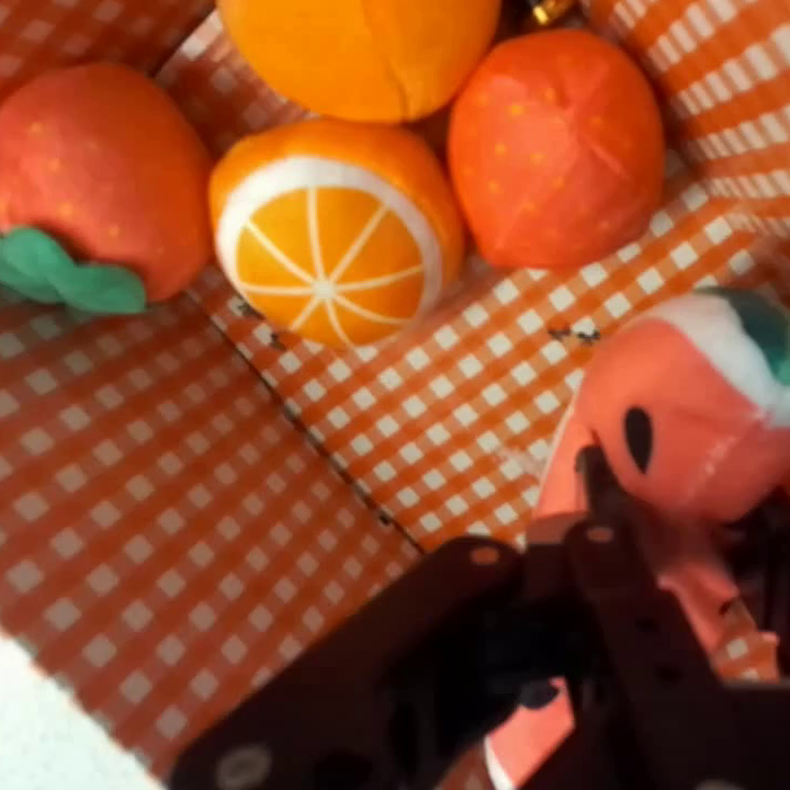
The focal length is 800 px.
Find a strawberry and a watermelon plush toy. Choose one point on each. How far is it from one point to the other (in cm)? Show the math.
Strawberry: pixel (89, 181), depth ~ 16.2 cm
Watermelon plush toy: pixel (699, 407), depth ~ 14.4 cm
Gap in the image plane ~ 12.7 cm
Depth gap = 16.2 - 14.4 = 1.8 cm
Distance = sqrt(gap in the image plane**2 + depth gap**2) = sqrt(12.7**2 + 1.8**2) = 12.8 cm
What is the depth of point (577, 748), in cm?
8.4
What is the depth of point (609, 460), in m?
0.16
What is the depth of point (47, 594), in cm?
16.2
